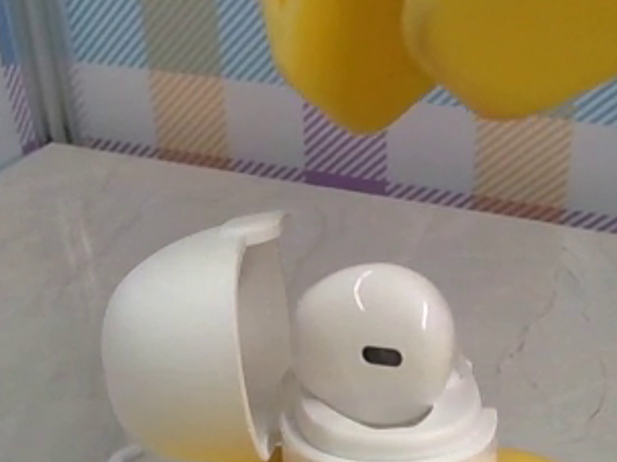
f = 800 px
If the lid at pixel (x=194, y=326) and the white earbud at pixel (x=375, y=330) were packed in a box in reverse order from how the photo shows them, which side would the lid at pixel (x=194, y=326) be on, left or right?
right

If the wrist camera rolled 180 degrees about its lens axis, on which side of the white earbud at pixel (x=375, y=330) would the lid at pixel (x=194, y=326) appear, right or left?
right

